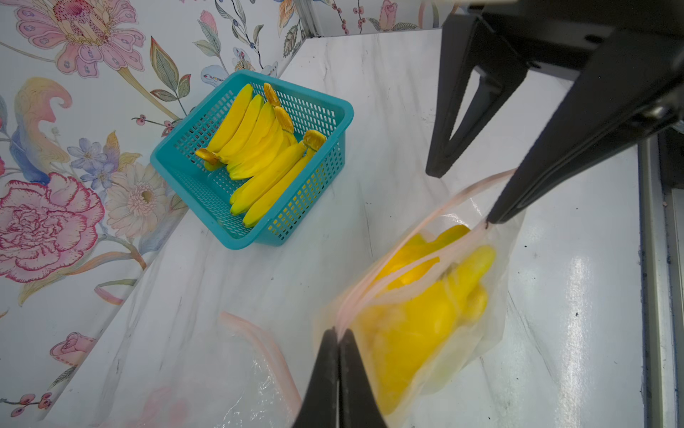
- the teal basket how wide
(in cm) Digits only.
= 26.2
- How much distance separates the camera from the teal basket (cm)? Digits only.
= 35.7
